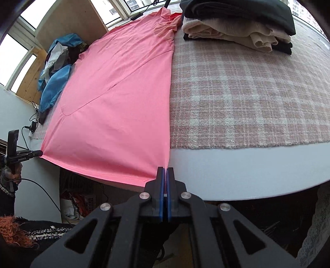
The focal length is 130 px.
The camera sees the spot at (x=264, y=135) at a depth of 13.6 cm.
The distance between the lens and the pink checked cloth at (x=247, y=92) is 16.0 cm.
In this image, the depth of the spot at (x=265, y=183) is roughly 12.3 cm.
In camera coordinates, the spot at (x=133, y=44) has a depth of 30.0 cm.
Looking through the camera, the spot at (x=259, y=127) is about 14.3 cm away.
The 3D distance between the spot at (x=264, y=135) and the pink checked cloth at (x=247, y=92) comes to 7.2 cm.
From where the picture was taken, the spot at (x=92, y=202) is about 106.0 cm away.
